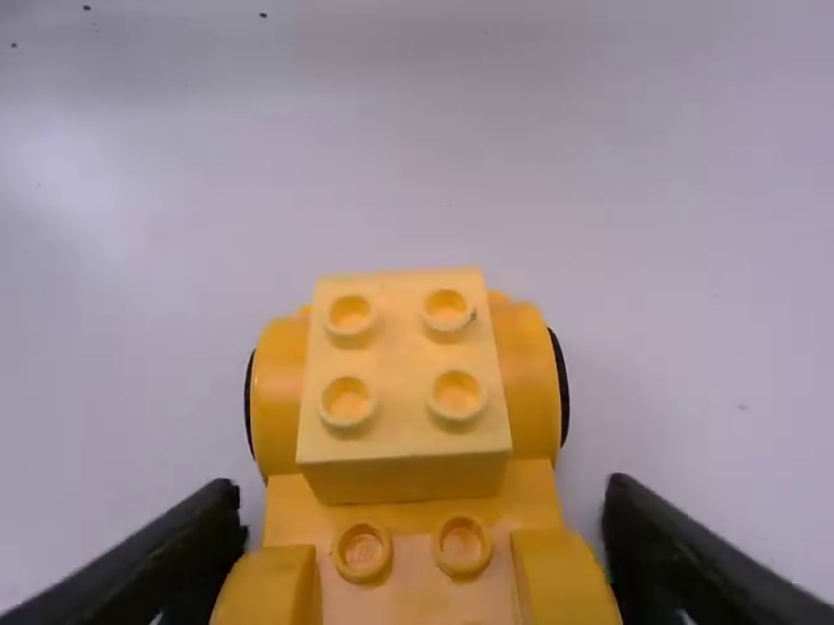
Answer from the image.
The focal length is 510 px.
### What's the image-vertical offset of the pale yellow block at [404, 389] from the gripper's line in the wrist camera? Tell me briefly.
Jog 29mm up.

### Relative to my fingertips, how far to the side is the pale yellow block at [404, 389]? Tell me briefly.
Just about 3mm to the left.

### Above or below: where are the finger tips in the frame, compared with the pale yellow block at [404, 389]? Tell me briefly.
The finger tips appear below the pale yellow block at [404, 389] in the frame.

